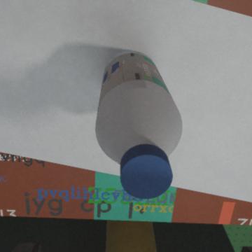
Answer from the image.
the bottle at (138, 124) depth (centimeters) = 19.4
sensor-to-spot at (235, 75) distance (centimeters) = 36.6
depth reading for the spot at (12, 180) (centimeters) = 41.9
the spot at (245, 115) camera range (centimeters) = 38.8
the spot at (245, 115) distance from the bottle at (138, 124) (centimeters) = 24.4
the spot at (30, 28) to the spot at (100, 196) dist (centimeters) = 24.5
